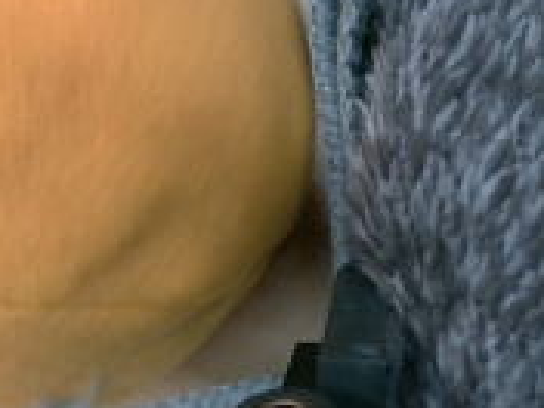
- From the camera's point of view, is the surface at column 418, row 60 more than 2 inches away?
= yes
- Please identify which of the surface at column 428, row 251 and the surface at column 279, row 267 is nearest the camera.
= surface at column 428, row 251
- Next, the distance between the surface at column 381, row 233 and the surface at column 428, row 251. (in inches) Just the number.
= 0.3
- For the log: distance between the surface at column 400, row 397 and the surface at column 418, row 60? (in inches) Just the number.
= 1.7
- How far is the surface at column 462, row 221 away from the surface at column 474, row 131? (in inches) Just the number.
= 0.4
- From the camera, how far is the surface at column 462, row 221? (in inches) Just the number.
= 3.2
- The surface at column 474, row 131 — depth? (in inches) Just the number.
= 3.2
